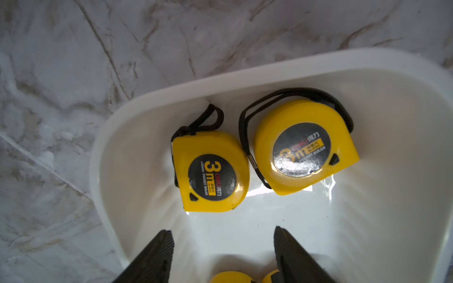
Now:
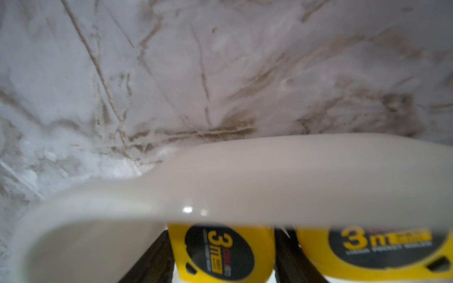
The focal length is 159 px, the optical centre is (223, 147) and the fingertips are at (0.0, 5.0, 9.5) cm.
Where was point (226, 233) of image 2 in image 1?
[216, 160]
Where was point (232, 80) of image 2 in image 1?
[210, 62]
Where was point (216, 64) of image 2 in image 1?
[198, 51]
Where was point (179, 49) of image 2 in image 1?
[172, 42]
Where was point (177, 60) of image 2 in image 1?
[171, 50]
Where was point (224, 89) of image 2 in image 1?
[205, 68]
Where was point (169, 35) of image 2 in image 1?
[164, 32]
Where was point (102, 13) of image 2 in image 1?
[114, 18]
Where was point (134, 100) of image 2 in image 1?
[140, 81]
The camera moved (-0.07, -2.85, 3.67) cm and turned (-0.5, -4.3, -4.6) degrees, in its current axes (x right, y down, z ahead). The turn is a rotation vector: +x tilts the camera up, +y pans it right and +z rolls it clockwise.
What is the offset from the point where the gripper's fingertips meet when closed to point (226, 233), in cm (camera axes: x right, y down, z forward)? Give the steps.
In image 1: (216, 160)
Lens distortion: small
Without the rotation = (216, 160) rotated by (0.5, 4.3, 4.6) degrees = (227, 158)
Disparity in y = 158 - 233 = -75 px
Pixels from centre = 158 - 147 = 11 px
Depth = (focal length · move down - pixels from centre · move ahead) / disparity = (159 · (-2.85) - 11 · 3.67) / (-75) = (-453.15 - 40.37) / (-75) = -493.52 / (-75) = 6.6 cm
Right of the camera ≈ 0.1 cm
Down from the camera ≈ 3.3 cm
From the fingertips = (right, down, depth) - fingertips = (0.1, 3.3, 6.6) - (0.0, 5.0, 9.5) = (0.1, -1.7, -2.9) cm
Would the fingertips close on that exact spot? no
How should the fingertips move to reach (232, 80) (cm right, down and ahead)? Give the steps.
In image 1: (210, 62)
Lens distortion: small, but non-square pixels can throw off triangulation
Estimated depth ≈ 7.7 cm
Right of the camera ≈ 0.4 cm
Down from the camera ≈ -3.0 cm
From the fingertips = (right, down, depth) - fingertips = (0.4, -3.0, 7.7) - (0.0, 5.0, 9.5) = (0.4, -8.0, -1.8) cm
Would the fingertips close on that exact spot? no
